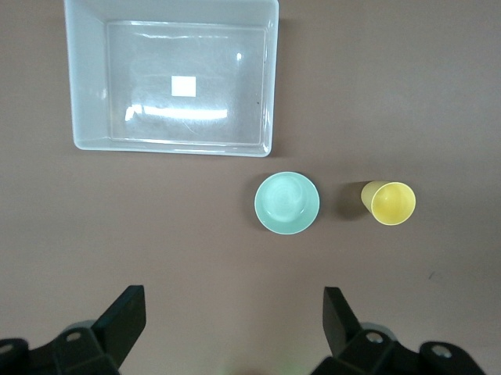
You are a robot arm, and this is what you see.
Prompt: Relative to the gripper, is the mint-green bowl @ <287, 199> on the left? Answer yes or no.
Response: No.

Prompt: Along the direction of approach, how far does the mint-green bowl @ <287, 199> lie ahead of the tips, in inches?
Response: Roughly 17.4in.

